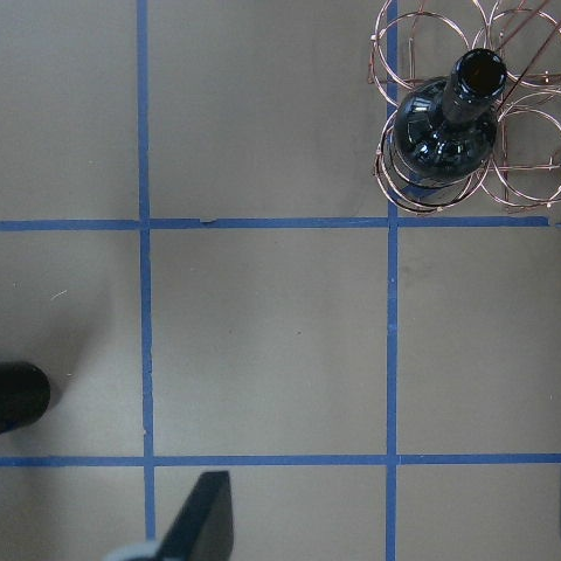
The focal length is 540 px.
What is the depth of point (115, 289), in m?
0.536
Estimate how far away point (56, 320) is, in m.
0.537
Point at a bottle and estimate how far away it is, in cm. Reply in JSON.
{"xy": [447, 122], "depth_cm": 34.1}
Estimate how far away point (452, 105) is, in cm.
30.5
